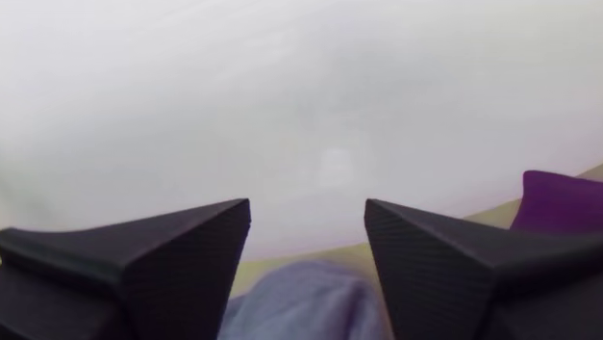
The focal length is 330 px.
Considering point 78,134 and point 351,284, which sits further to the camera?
point 78,134

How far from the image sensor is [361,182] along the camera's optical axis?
36.2 cm

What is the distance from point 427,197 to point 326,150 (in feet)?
0.43

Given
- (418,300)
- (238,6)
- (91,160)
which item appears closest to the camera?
(418,300)

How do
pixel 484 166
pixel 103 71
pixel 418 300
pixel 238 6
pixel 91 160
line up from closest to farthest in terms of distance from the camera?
pixel 418 300 → pixel 238 6 → pixel 103 71 → pixel 484 166 → pixel 91 160

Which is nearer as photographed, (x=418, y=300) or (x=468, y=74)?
(x=418, y=300)

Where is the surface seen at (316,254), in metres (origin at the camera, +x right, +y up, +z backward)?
(0.014, -0.081, -0.309)

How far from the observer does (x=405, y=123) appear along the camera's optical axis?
33.7 cm

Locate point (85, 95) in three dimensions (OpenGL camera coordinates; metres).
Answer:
(-0.256, 0.077, -0.321)

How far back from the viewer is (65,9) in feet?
0.80

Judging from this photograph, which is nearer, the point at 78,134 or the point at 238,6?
the point at 238,6

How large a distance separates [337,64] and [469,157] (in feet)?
0.62

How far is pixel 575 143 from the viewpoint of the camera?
14.33 inches

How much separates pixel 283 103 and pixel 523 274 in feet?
1.02

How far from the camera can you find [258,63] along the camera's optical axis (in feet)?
0.99

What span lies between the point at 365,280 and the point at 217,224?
221 mm

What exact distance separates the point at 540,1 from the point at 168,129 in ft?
1.43

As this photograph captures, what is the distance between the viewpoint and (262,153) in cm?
38.0

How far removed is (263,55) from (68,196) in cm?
43.3

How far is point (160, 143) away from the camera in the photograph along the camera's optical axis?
372 millimetres

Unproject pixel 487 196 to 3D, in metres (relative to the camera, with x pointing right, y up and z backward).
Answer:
(0.231, -0.041, -0.369)

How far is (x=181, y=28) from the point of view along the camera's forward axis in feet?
0.90

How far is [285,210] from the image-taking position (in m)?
0.38
